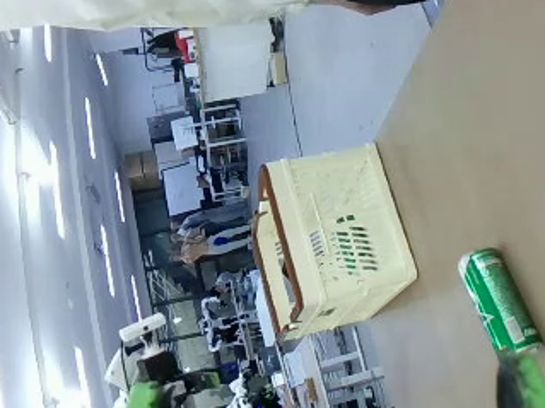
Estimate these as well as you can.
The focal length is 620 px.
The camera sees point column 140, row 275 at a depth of 4.99 m.
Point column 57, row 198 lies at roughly 4.77 m from the camera.
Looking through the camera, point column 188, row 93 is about 5.31 m away.
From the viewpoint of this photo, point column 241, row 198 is 5.24 m away.
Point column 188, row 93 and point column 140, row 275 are 1.63 m apart.
